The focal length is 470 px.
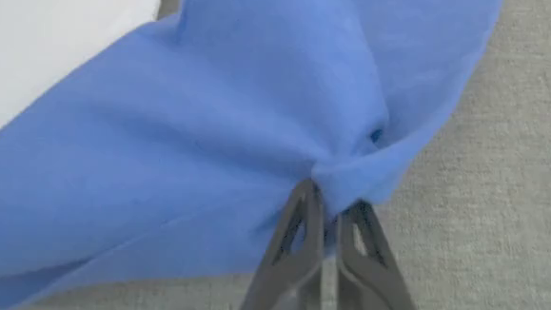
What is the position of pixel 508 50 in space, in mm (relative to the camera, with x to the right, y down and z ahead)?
(103, -46, 199)

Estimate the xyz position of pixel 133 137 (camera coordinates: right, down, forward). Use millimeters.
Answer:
(-53, -7, 181)

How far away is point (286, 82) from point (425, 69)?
0.07m

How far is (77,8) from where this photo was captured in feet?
0.83

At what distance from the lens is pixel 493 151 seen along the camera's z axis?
7.09 inches

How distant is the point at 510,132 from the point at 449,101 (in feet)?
0.11

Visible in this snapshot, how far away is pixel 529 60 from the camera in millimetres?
196

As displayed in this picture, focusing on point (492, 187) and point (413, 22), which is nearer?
point (492, 187)

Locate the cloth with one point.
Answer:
(235, 123)

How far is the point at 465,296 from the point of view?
0.16m

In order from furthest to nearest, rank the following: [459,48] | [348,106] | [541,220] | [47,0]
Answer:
[47,0] → [459,48] → [541,220] → [348,106]

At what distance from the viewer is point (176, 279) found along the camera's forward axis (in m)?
0.18

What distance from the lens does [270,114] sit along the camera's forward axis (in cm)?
15.8

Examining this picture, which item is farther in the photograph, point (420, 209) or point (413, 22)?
point (413, 22)

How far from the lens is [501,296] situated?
15.7 centimetres

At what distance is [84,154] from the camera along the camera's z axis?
18.3cm

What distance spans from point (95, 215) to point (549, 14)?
0.692ft

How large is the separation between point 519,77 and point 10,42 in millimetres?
250
